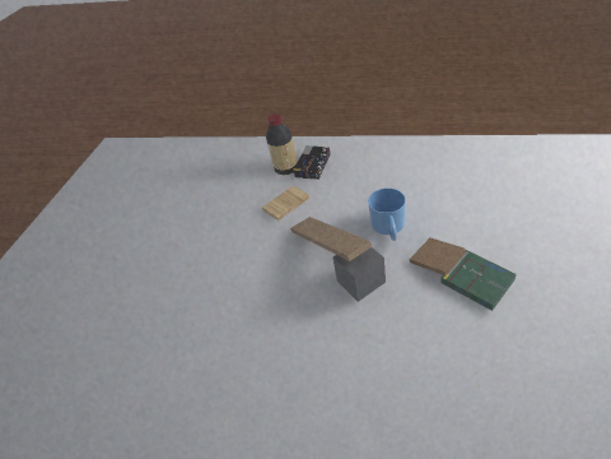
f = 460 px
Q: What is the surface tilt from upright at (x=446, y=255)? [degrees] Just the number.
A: 78
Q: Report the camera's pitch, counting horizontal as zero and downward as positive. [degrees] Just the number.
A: 44
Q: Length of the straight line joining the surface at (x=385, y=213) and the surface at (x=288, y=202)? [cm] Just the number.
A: 24.2
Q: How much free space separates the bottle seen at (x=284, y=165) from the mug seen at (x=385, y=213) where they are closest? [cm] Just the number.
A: 25.4
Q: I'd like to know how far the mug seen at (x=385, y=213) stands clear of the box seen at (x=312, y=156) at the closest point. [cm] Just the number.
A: 18.4
